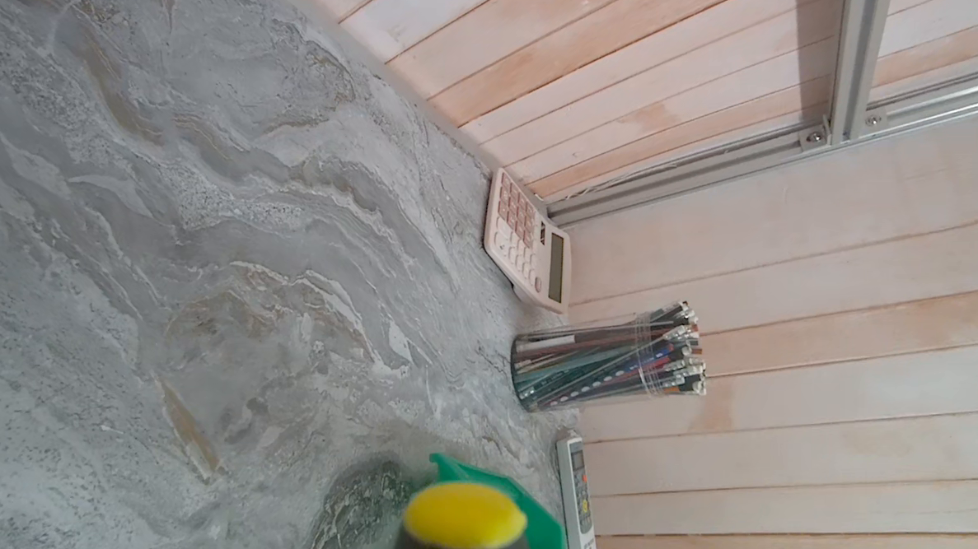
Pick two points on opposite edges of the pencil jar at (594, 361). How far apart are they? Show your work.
Actual size ≈ 19.0 cm
Edges: (512, 373), (700, 346)
Size in pixels = √((700 - 512)² + (373 - 346)²) = 190 px
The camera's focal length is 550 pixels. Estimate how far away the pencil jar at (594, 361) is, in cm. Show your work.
Distance from the camera = focal length · actual size / size in pixels = 550 · 19.0 / 190 = 55.0 cm
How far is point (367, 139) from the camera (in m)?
0.45
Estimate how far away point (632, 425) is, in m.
0.79
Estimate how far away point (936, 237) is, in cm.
64.3
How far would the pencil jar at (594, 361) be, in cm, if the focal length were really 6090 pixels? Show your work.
Distance from the camera = focal length · actual size / size in pixels = 6090 · 19.0 / 190 = 609.0 cm
